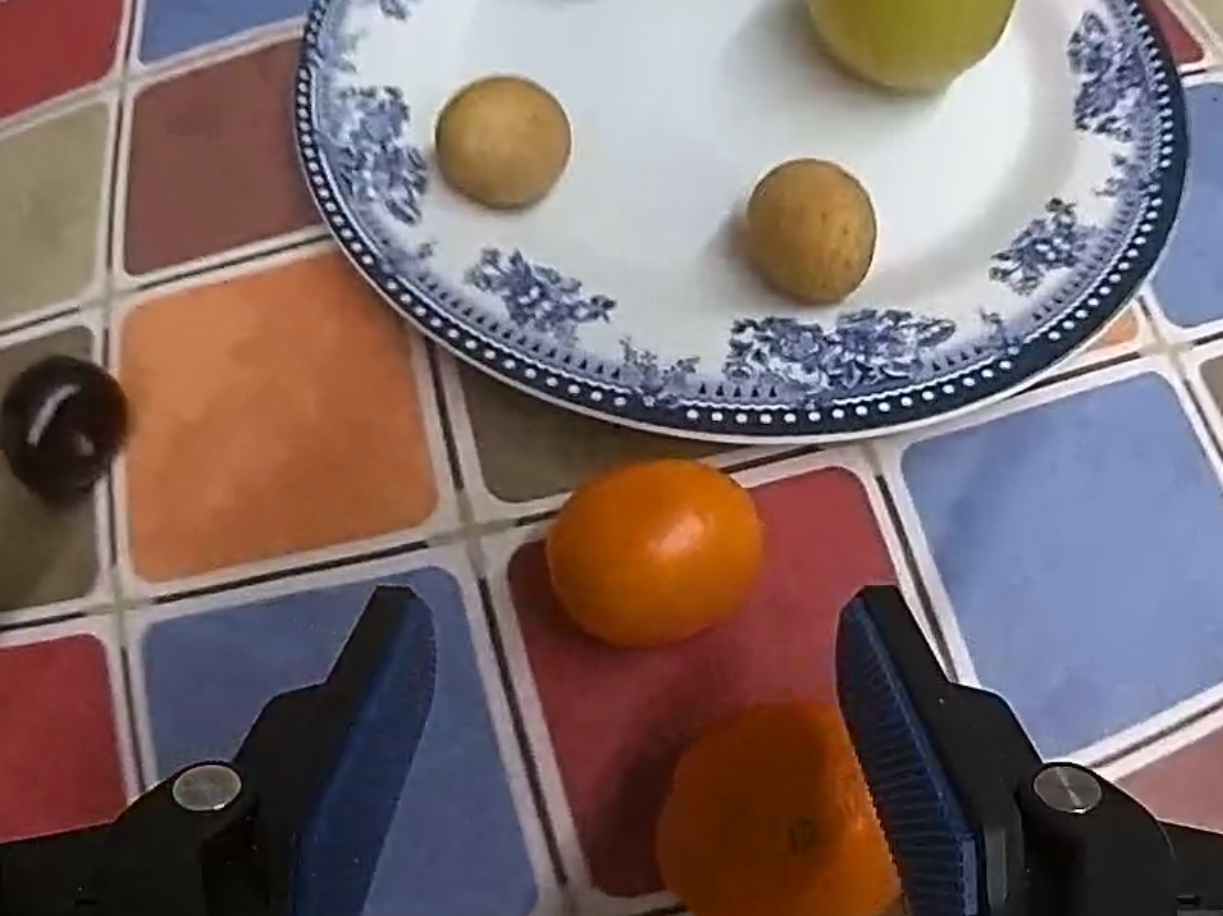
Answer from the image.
1. What's the grasp width for the yellow fruit at (812, 217)?
My estimate is 25 millimeters.
2. If I'm looking through this camera, how far away is the yellow fruit at (812, 217)?
171 millimeters or so.
3. In this picture, how far from the camera is the orange at (769, 842)?
Maybe 116 millimeters.
